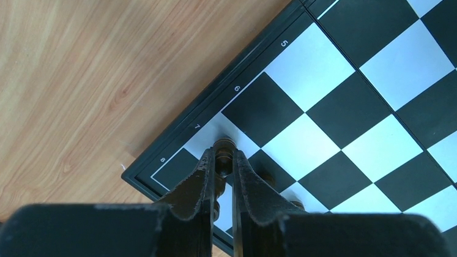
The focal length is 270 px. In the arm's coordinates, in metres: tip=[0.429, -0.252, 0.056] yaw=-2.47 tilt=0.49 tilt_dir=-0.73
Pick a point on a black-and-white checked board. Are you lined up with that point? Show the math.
Black-and-white checked board: at (344, 101)
Where the gripper would land: (227, 139)
Offset right in the image ≈ 0.067 m
Offset up in the image ≈ 0.028 m
Image right, in the arm's axes = (cos(yaw), sin(yaw)) = (cos(-2.47), sin(-2.47)) = (-0.783, -0.622)
Image up, in the arm's axes = (-sin(yaw), cos(yaw)) = (0.622, -0.783)
Move = offset right × image right + offset up × image up = 0.067 × (-0.783, -0.622) + 0.028 × (0.622, -0.783) = (-0.035, -0.064) m
Goal = tip + move = (0.429, -0.252) + (-0.035, -0.064) = (0.394, -0.316) m
Distance to move = √((-0.035)² + (-0.064)²) = 0.073 m
Lined up (within 0.02 m)? 0.073 ≥ 0.02, so no
